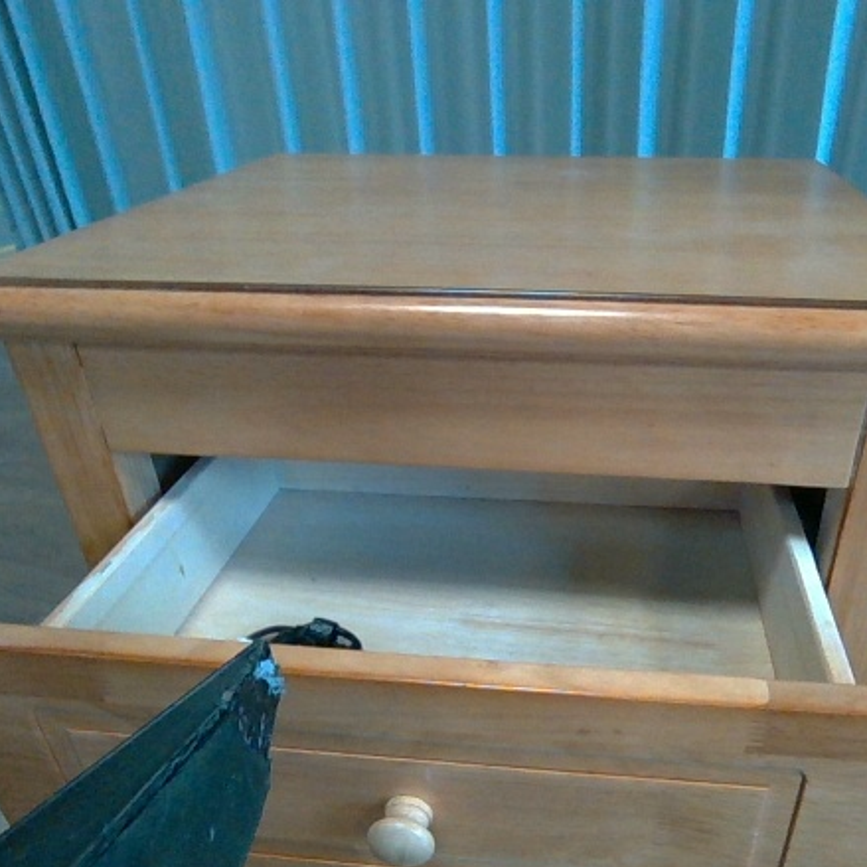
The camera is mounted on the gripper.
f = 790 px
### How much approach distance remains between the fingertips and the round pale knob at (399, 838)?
0.107 m.

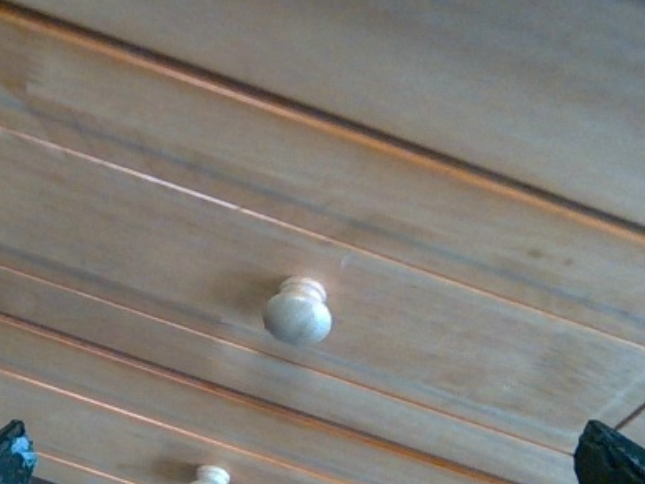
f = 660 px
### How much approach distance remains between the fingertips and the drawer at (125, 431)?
0.189 m.

